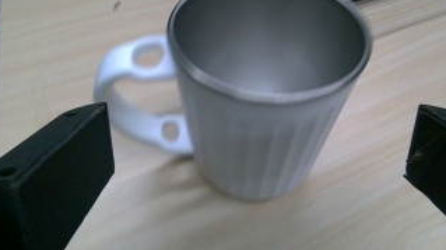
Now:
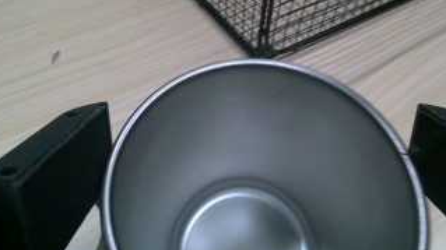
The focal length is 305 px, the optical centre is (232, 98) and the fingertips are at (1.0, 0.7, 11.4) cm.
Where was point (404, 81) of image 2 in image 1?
[408, 46]
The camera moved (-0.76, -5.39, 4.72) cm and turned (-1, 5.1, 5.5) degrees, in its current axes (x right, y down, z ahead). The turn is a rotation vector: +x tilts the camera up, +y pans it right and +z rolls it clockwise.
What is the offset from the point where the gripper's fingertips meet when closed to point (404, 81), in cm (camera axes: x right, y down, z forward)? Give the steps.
In image 1: (408, 46)
Lens distortion: small
With the camera's turn undone = (408, 46) rotated by (1, -5.1, -5.5) degrees = (368, 28)
Disparity in y = 28 - 81 = -53 px
Pixels from centre = 28 - 98 = -70 px
Depth = (focal length * move down - pixels from centre * move ahead) / disparity = (305 * (-5.39) - (-70) * 4.72) / (-53) = (-1643.95 - (-330.4)) / (-53) = -1313.55 / (-53) = 24.8 cm
Right of the camera ~ 14.2 cm
Down from the camera ~ -1.3 cm
From the fingertips = (right, down, depth) - fingertips = (14.2, -1.3, 24.8) - (1.0, 0.7, 11.4) = (13.2, -2.0, 13.4) cm
Between the fingers? no
